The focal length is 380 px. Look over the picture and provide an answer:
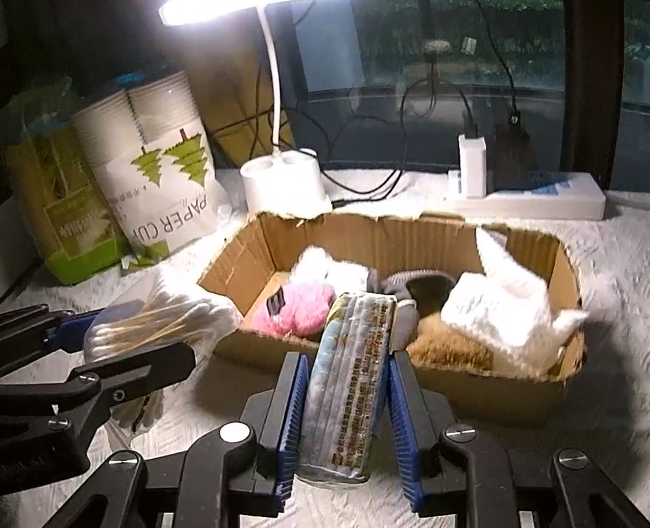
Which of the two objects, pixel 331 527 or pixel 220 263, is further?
pixel 220 263

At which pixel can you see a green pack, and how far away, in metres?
[58, 192], 0.372 metres

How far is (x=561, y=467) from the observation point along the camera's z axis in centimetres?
6.0

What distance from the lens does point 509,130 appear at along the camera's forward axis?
13.58 inches

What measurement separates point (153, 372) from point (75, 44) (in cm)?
52.3

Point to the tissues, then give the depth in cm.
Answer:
(350, 382), 10.8 cm

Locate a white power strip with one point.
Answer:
[533, 202]

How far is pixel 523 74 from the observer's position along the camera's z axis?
0.435 m

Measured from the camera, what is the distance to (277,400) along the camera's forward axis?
0.095 m

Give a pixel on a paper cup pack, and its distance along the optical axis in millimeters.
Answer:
[155, 175], 386 millimeters

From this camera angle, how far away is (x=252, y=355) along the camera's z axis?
259 mm

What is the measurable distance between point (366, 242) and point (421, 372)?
14.8cm

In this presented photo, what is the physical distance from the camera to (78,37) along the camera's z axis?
1.249ft

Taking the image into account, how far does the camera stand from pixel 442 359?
19.3 cm

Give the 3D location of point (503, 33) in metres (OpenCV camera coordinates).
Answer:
(0.245, -0.324, 0.410)

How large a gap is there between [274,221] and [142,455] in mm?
228

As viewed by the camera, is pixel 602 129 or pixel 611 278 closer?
pixel 611 278

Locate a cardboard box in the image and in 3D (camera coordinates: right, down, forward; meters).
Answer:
(474, 394), at (0.081, 0.072, 0.186)

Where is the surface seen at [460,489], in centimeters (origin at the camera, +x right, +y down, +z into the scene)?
(2.8, 4.7, 6.4)

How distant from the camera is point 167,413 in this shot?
26.2 cm

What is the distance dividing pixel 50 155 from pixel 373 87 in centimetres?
45.5

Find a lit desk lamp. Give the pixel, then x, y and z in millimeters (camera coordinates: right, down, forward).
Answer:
(282, 180), at (-49, -94, 418)

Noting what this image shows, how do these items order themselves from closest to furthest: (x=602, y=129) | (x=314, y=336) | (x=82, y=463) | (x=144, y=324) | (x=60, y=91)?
1. (x=82, y=463)
2. (x=144, y=324)
3. (x=314, y=336)
4. (x=60, y=91)
5. (x=602, y=129)
